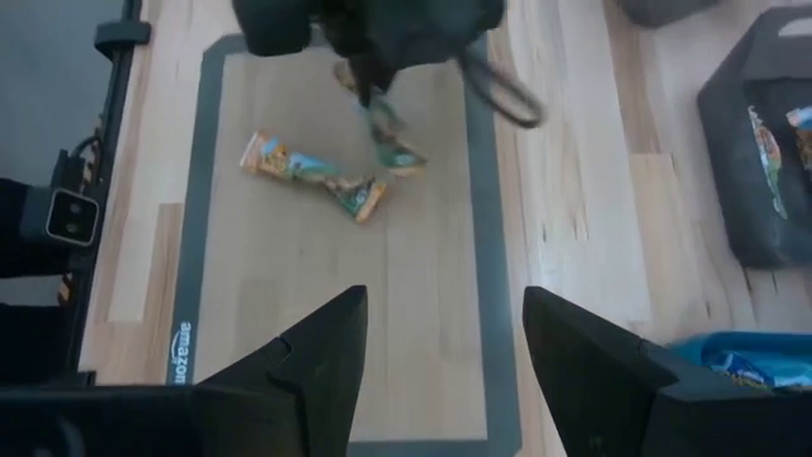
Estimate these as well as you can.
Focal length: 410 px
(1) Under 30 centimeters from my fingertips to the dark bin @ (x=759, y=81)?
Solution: No.
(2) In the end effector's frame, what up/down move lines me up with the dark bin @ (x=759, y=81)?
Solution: 5.3 centimeters up.
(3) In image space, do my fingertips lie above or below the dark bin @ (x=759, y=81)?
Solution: Below.
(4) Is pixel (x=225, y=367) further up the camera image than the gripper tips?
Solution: No.
